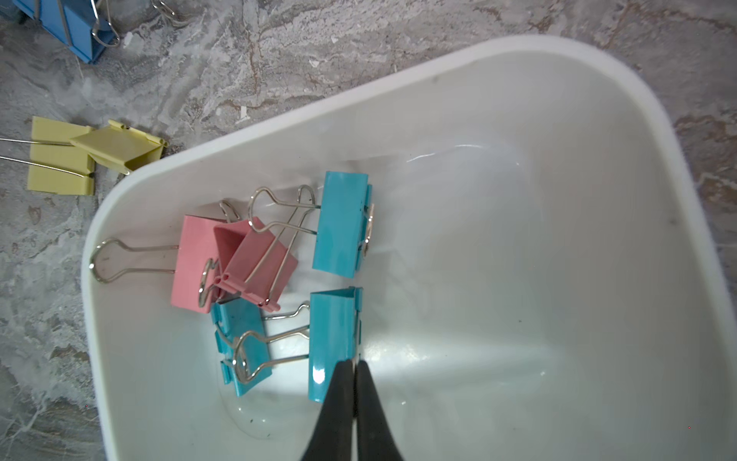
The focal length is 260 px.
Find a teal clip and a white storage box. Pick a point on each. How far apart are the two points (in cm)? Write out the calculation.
Teal clip: pixel (333, 344), depth ≈ 13.3 cm
White storage box: pixel (399, 82), depth ≈ 10.1 cm
Difference in the image plane ≈ 11.3 cm
Depth difference = 13.3 − 10.1 = 3.2 cm
Total distance = √(difference in the image plane² + depth difference²) = √(11.3² + 3.2²) = 11.7 cm
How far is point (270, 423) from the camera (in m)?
0.17
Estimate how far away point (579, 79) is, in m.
0.09
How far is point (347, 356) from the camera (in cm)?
13.1
